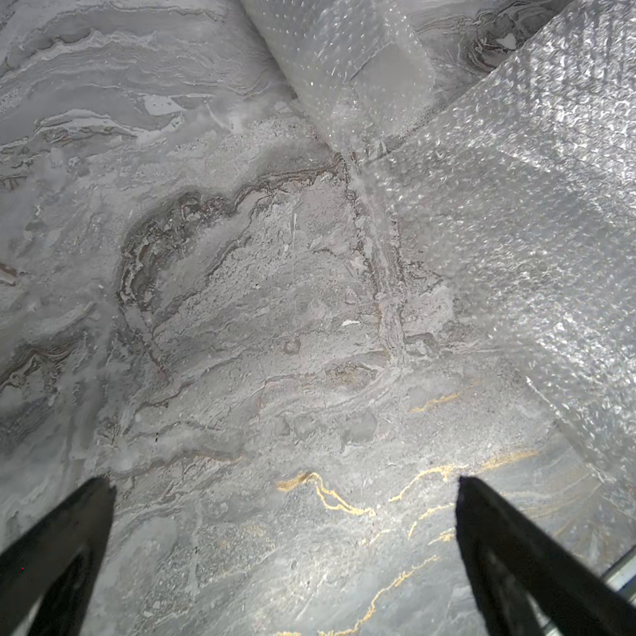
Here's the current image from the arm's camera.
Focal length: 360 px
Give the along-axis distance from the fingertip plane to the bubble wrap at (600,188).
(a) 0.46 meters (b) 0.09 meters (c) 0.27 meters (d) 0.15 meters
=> c
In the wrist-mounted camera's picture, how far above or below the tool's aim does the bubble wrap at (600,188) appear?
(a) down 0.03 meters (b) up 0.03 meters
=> b
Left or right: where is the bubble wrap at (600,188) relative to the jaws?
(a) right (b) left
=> a
